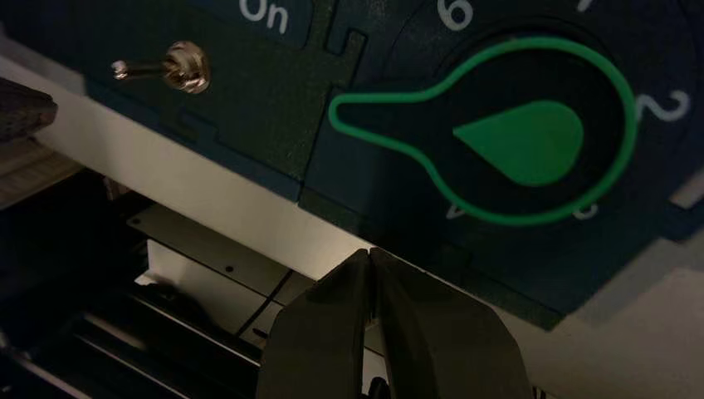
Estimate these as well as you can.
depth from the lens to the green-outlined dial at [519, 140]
~9.1 cm
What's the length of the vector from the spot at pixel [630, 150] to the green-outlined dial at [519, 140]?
~2.5 cm
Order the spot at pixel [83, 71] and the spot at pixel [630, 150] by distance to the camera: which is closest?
The spot at pixel [630, 150]
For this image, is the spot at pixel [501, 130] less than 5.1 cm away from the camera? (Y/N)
N
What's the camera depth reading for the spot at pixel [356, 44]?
~9.7 cm
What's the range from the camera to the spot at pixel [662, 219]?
~9.4 cm
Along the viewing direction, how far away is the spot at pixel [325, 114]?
~11.0 cm
